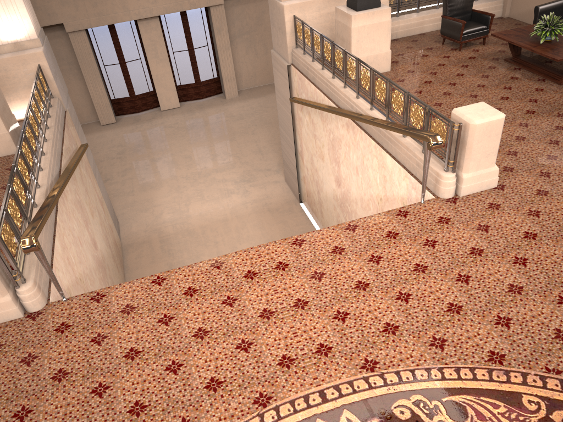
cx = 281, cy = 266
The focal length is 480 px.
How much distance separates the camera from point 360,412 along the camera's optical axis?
130 inches

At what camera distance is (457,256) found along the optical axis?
14.4ft

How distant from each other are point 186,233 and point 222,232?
80 centimetres

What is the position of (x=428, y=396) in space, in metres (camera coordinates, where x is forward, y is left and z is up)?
(3.35, -1.01, -0.90)

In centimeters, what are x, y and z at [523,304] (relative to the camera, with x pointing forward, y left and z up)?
(389, -194, -30)

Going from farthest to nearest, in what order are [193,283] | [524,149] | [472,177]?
[524,149] > [472,177] > [193,283]

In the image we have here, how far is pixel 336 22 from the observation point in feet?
25.9

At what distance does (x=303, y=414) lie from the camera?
11.0 ft

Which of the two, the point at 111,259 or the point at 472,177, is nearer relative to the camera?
the point at 472,177

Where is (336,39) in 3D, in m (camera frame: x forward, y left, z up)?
(8.09, -0.91, 3.79)

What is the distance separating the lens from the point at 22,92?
306 inches

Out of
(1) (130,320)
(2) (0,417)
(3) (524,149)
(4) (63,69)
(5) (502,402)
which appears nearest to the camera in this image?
(5) (502,402)

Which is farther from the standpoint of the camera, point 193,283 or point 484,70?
point 484,70

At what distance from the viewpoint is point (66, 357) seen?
3.95 metres

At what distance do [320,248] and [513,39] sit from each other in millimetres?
5186

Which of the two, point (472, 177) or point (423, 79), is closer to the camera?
point (472, 177)

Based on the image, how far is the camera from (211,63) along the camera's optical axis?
604 inches

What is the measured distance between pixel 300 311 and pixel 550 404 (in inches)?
75.3

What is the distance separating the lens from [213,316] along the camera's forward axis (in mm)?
4133

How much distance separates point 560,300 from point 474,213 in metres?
1.30

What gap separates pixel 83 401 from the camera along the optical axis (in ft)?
11.8

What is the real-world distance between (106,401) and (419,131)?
3731mm

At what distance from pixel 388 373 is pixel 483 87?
5446mm
